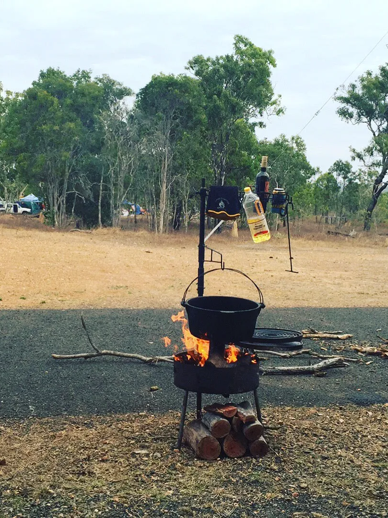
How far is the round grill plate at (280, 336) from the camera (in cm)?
393.5
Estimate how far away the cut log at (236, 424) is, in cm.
350.0
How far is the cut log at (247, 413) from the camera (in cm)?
356.8
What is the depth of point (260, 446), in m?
3.465
